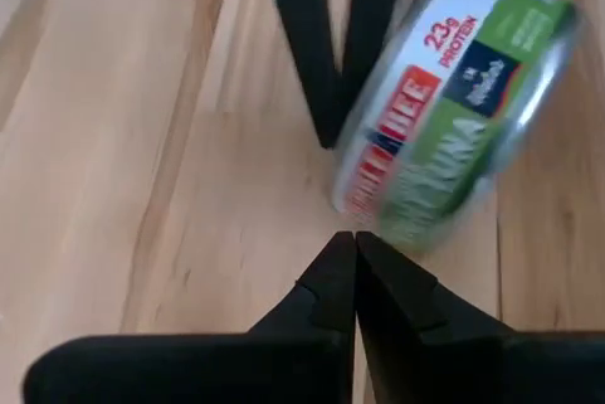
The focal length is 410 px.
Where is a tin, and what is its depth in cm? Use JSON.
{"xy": [478, 50], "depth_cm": 8.5}
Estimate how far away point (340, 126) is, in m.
0.097
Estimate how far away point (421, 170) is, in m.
0.091
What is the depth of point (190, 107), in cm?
18.7
